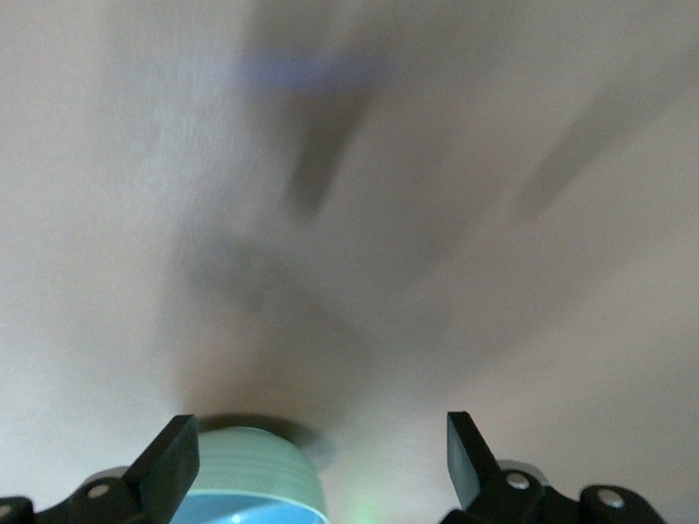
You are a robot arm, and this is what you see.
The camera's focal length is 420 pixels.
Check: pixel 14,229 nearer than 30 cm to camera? Yes
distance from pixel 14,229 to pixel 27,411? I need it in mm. ~181 mm
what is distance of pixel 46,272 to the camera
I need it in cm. Pixel 46,272 sits about 19.7 cm away.
